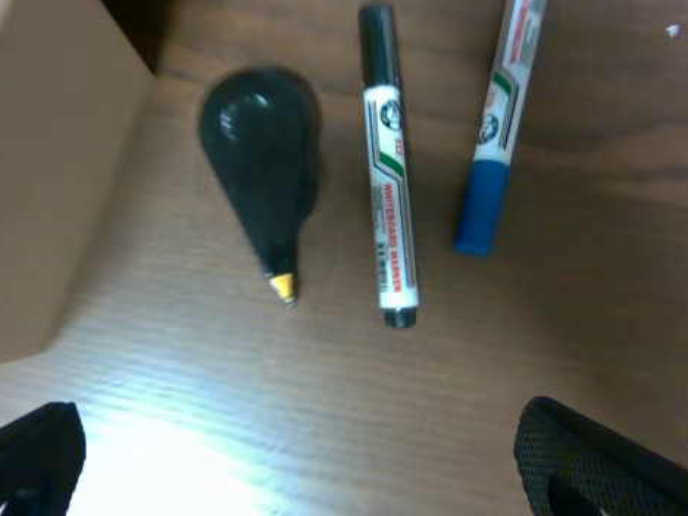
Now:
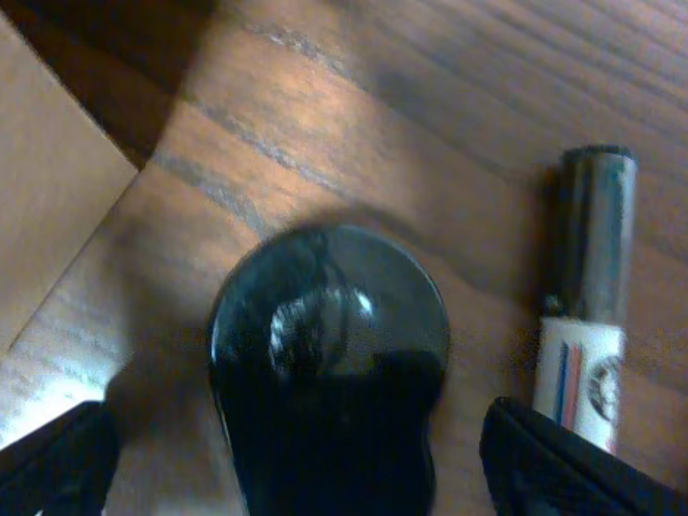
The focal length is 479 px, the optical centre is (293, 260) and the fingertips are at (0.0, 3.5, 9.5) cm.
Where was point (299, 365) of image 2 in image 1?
[238, 132]
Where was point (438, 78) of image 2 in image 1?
out of view
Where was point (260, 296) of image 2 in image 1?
[213, 107]
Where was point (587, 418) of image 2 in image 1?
[382, 130]
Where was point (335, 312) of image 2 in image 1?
[248, 105]
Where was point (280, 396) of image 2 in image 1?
[233, 148]
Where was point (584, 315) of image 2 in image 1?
[374, 84]
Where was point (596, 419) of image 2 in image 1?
[386, 130]
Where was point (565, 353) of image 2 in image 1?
[369, 105]
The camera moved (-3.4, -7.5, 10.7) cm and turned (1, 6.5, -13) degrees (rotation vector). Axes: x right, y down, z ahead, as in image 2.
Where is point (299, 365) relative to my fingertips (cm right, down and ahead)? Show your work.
In image 1: (238, 132)
Lens distortion: small
With the camera's turn undone = (238, 132) rotated by (-1, -6.5, 13) degrees = (213, 124)
Disparity in y = 124 - 365 = -241 px
Pixels from centre = 124 - 260 = -136 px
Depth = (focal length × move down - pixels from centre × move ahead) / disparity = (479 × (-7.5) - (-136) × 10.7) / (-241) = (-3592.5 - (-1455.2)) / (-241) = -2137.3 / (-241) = 8.9 cm
Right of the camera = (x - centre x) × depth / focal length = (299 - 293) × 8.9 / 479 = 0.1 cm
Down from the camera = (y - centre y) × depth / focal length = (365 - 260) × 8.9 / 479 = 2.0 cm
From the fingertips = (right, down, depth) - fingertips = (0.1, 2.0, 8.9) - (0.0, 3.5, 9.5) = (0.1, -1.5, -0.6) cm
Between the fingers? maybe
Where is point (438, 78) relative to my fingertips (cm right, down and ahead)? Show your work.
In image 1: out of view, so can't triangulate
Depth by eye ≈ 11.3 cm
Right of the camera = (x - centre x) × depth / focal length = (438 - 293) × 11.3 / 479 = 3.4 cm
Down from the camera = (y - centre y) × depth / focal length = (78 - 260) × 11.3 / 479 = -4.3 cm
From the fingertips = (right, down, depth) - fingertips = (3.4, -4.3, 11.3) - (0.0, 3.5, 9.5) = (3.4, -7.8, 1.8) cm
Between the fingers? no
